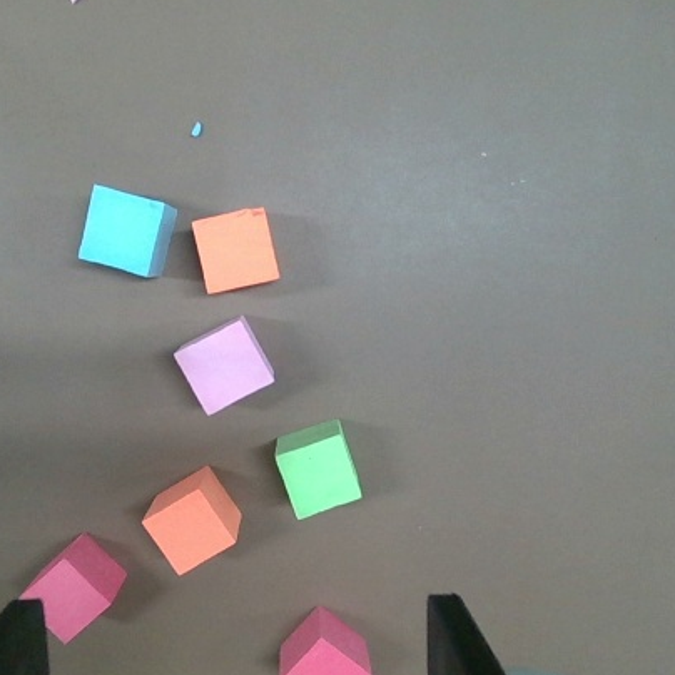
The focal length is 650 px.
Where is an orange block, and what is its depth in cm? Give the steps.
Pixel: (194, 520)
Opposite edges: (157, 546), (229, 496)
Size in pixels = sqrt((229 - 157)^2 + (546 - 496)^2) = 88 px
Physical size: about 7.5 cm
Depth = focal length * physical size / size in pixels = 650 * 7.5 / 88 = 55.4 cm
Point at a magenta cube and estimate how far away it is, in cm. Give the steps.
Pixel: (79, 583)
Opposite edges: (50, 563), (100, 613)
Size in pixels = sqrt((100 - 50)^2 + (613 - 563)^2) = 71 px
Physical size: about 6.3 cm
Depth = focal length * physical size / size in pixels = 650 * 6.3 / 71 = 57.7 cm
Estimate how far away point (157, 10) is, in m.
0.542
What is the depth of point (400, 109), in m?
0.551
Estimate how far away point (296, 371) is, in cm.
59.3
